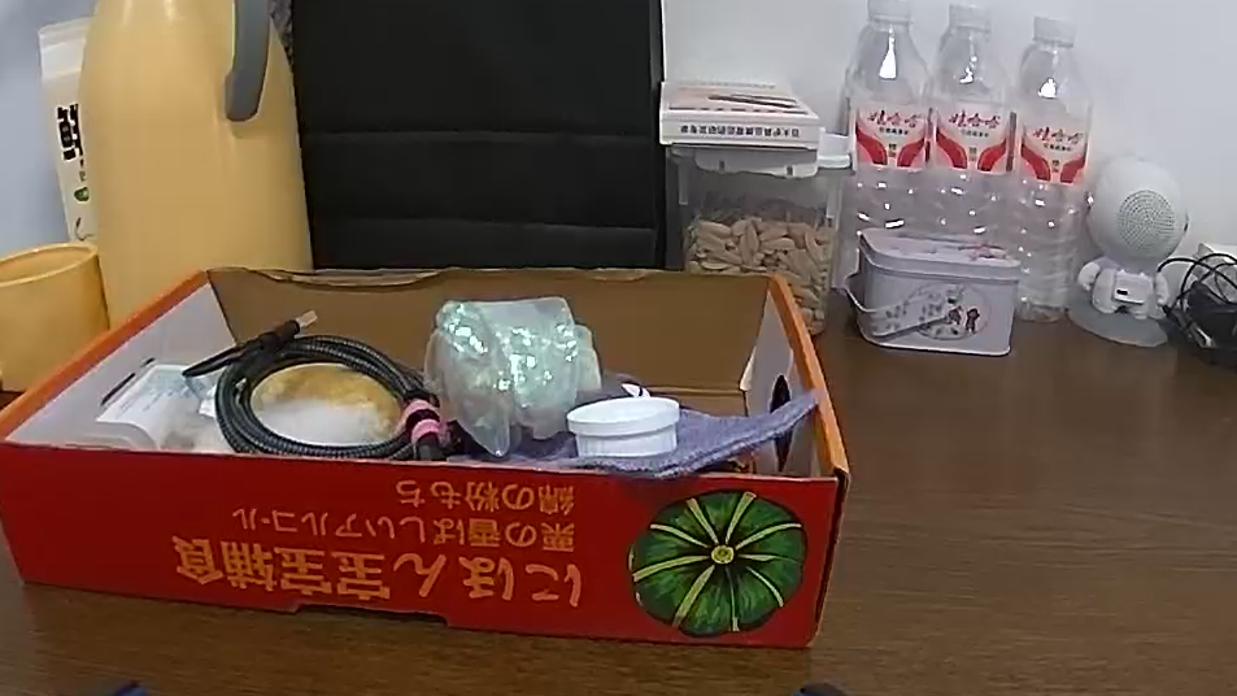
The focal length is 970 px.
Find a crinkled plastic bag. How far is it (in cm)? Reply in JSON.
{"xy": [510, 365], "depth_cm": 35.4}
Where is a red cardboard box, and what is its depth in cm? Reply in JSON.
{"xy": [496, 547], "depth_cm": 32.4}
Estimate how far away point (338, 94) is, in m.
0.635
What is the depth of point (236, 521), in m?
0.339
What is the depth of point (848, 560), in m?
0.375
